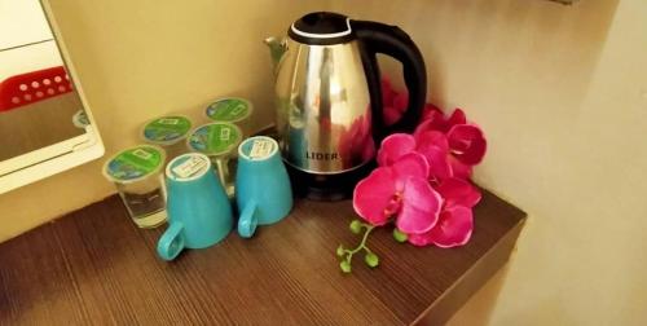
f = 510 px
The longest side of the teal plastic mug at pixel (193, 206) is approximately 4.3 in.
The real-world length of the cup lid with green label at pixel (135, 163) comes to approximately 3.0 in.
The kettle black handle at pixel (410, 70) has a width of 2.7 in.
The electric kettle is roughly 8.5 in across.
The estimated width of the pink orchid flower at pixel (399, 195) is 4.1 in.
